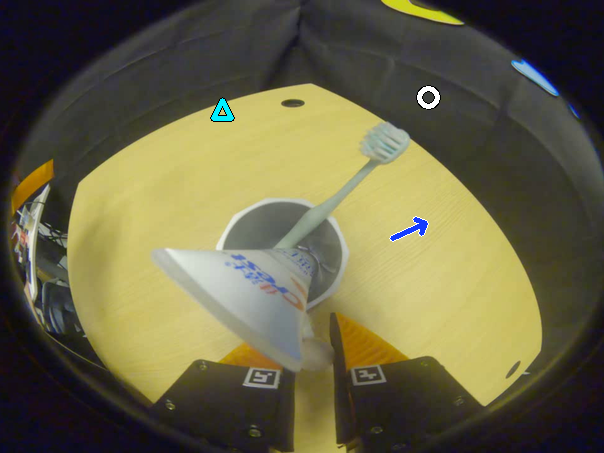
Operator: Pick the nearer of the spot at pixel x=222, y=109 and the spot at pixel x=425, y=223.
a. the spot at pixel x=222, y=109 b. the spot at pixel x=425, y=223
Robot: b. the spot at pixel x=425, y=223
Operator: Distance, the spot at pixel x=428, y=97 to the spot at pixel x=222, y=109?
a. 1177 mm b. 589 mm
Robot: b. 589 mm
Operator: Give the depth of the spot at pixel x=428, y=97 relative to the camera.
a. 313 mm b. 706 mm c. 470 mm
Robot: a. 313 mm
